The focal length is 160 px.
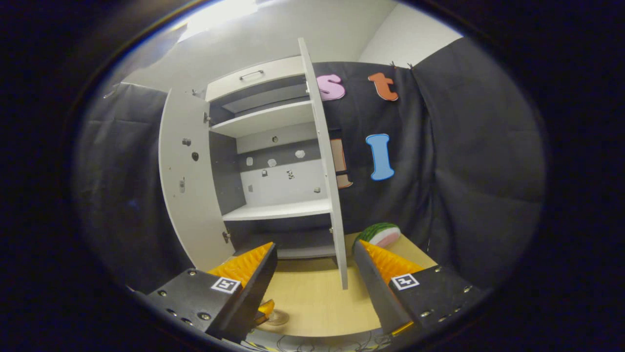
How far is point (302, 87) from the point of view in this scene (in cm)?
67.2

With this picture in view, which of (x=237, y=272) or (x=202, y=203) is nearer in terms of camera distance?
(x=237, y=272)

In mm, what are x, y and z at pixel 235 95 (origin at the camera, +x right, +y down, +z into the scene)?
(-381, -467, 586)

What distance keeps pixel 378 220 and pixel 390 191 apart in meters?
0.229

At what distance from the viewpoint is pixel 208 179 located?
566 millimetres

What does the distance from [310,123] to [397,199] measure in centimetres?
77.0

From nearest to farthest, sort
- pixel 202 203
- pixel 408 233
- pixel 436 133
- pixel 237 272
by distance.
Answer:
pixel 237 272 → pixel 202 203 → pixel 436 133 → pixel 408 233

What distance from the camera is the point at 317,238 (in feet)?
2.686

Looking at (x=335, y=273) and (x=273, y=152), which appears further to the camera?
(x=273, y=152)

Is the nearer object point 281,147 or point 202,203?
point 202,203

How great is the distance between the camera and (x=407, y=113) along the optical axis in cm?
85.4

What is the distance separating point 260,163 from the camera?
851 millimetres

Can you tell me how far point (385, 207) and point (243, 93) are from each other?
3.645 ft

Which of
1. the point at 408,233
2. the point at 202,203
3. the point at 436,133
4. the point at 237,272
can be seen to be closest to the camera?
the point at 237,272

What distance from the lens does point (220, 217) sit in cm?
60.8

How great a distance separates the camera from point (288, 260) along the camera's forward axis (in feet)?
2.411

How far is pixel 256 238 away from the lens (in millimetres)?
841

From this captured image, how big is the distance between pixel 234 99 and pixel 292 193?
0.669 m

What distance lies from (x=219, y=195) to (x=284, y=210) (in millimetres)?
324

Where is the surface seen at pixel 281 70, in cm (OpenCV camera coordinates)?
(-14.7, -56.3, 53.2)

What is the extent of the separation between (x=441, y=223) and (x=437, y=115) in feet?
2.890

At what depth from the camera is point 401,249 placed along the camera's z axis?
67.4 cm

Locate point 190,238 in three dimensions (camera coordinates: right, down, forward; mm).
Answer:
(-440, 238, 393)
